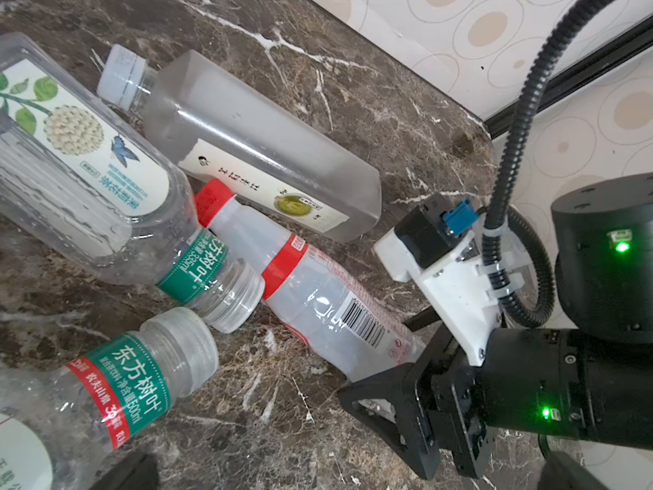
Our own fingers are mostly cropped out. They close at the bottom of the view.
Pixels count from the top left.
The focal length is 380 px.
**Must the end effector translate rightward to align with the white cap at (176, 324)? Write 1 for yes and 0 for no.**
0

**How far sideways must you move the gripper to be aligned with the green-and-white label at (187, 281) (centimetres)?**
8.2 centimetres to the left

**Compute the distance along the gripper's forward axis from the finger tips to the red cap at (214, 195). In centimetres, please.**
roughly 17.4 centimetres

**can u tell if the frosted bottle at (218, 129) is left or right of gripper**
left

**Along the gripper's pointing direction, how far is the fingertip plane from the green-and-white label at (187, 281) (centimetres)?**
roughly 11.7 centimetres

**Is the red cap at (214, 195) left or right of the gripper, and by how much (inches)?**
3.2 inches to the left

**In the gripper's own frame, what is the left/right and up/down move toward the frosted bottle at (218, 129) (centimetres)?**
7.4 centimetres to the left, 4.8 centimetres up

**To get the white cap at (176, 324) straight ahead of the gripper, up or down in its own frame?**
down

